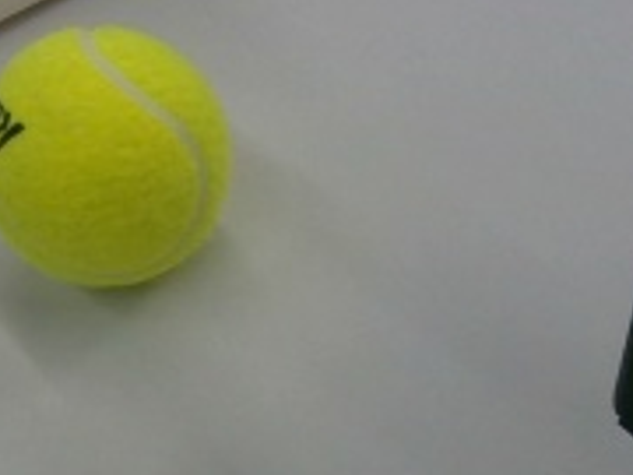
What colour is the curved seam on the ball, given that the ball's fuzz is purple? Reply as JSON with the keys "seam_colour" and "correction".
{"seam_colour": "white", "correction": "The ball's fuzz is yellow, not purple."}

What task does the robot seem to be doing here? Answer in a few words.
Possibly reaching for a ball

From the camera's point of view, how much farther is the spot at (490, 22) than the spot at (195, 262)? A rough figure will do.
Approx. 0.09 metres

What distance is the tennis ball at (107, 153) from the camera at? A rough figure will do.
Approx. 0.17 metres

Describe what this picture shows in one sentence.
A bright yellow tennis ball with a pale seam and partly visible dark lettering rests on a plain light grey surface, with a dark object poking in at the right edge.

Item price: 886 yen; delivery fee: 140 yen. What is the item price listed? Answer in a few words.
886 yen

